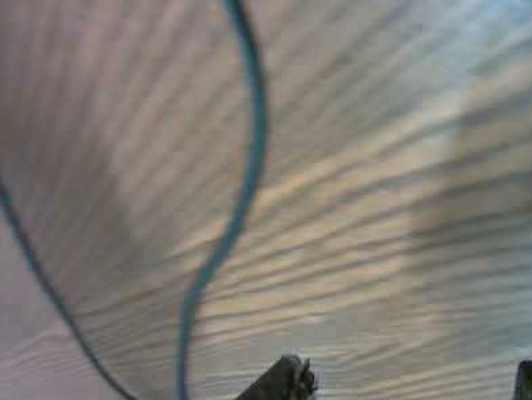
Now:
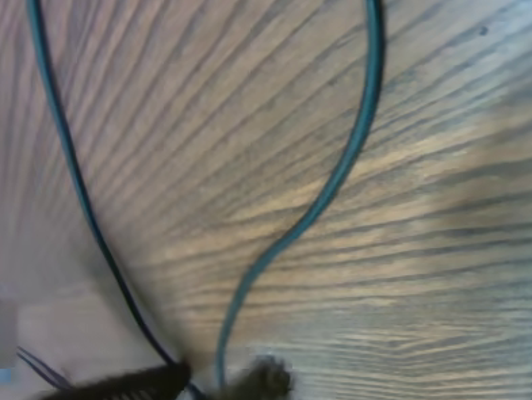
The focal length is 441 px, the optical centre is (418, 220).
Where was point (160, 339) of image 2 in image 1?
[121, 381]
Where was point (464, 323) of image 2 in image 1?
[390, 331]
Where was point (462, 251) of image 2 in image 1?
[373, 264]
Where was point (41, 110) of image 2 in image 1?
out of view
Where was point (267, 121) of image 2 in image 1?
[180, 159]
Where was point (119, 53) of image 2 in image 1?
[33, 106]
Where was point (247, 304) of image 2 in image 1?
[194, 337]
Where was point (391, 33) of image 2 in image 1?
[272, 69]
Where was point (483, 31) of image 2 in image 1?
[348, 62]
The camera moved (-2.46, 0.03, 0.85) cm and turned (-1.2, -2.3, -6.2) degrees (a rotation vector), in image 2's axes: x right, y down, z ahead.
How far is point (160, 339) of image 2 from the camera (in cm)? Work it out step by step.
Match in image 1: (121, 381)
Lens distortion: small
Without the rotation = (121, 381) rotated by (1.2, 2.3, 6.2) degrees = (133, 336)
Shift in x = 133 - 160 = -27 px
Pixels from centre = 133 - 418 = -285 px
Depth = (focal length * move right - pixels from centre * move ahead) / shift = (441 * (-2.46) - (-285) * 0.85) / (-27) = (-1084.86 - (-242.25)) / (-27) = -842.61 / (-27) = 31.2 cm
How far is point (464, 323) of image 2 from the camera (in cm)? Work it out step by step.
Match in image 1: (390, 331)
Lens distortion: small
Without the rotation = (390, 331) rotated by (1.2, 2.3, 6.2) degrees = (397, 318)
Shift in x = 397 - 464 = -67 px
Pixels from centre = 397 - 418 = -21 px
Depth = (focal length * move right - pixels from centre * move ahead) / shift = (441 * (-2.46) - (-21) * 0.85) / (-67) = (-1084.86 - (-17.85)) / (-67) = -1067.01 / (-67) = 15.9 cm
